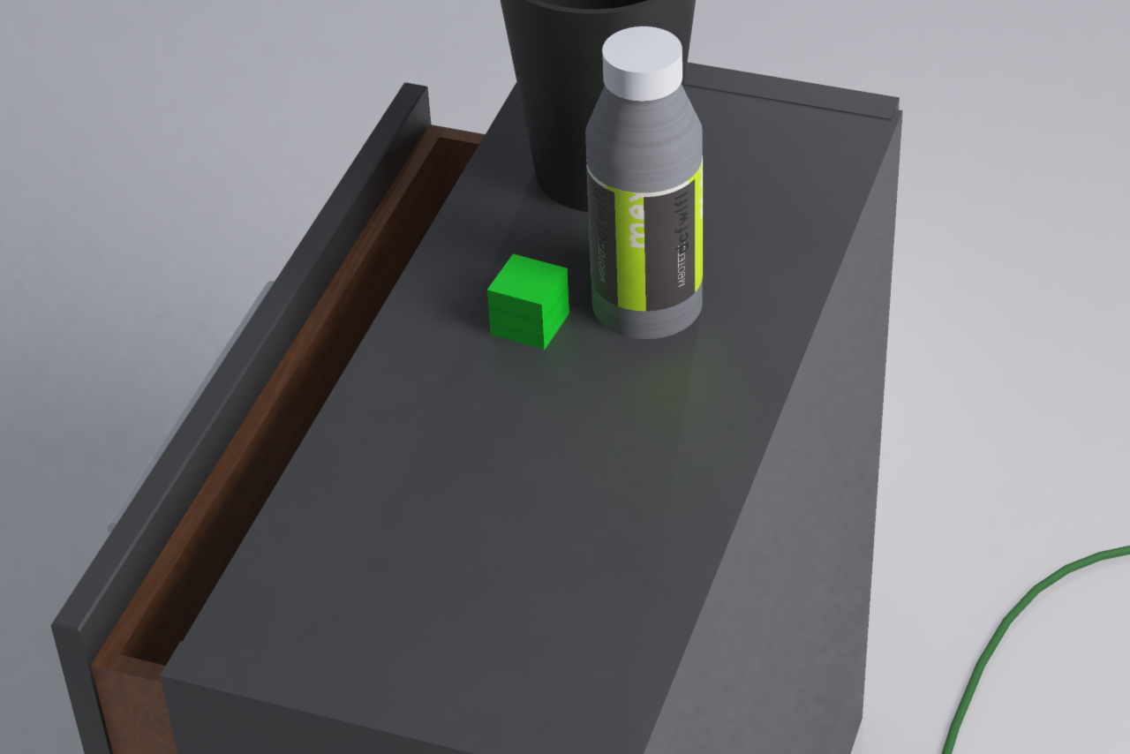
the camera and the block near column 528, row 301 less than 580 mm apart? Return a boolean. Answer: false
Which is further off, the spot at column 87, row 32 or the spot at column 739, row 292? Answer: the spot at column 87, row 32
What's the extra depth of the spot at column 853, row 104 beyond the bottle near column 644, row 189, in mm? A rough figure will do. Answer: 162 mm
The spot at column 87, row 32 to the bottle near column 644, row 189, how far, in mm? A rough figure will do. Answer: 1068 mm
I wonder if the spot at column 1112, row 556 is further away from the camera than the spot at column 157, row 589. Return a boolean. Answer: true
